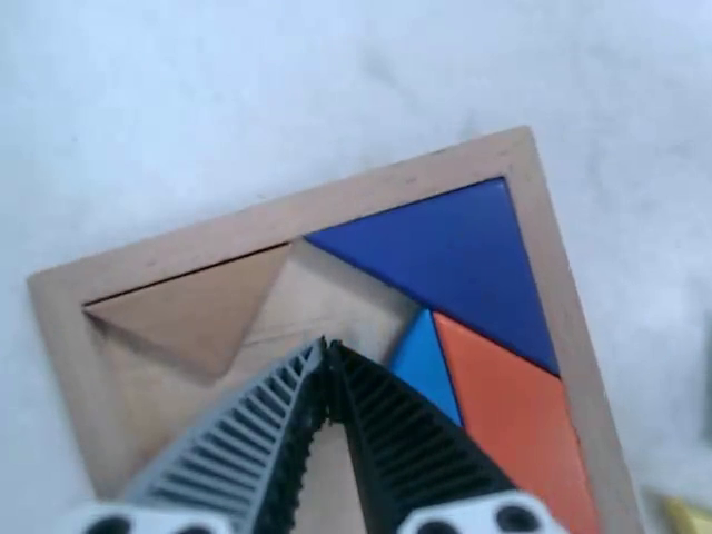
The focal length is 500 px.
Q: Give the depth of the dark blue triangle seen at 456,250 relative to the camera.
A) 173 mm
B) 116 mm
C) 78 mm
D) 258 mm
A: B
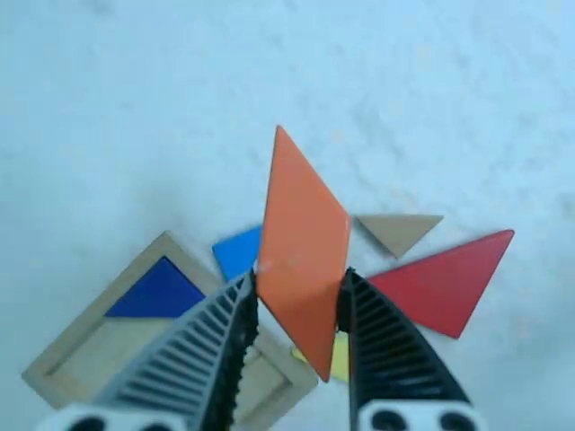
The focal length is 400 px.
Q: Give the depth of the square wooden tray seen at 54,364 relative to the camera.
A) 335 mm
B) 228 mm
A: B
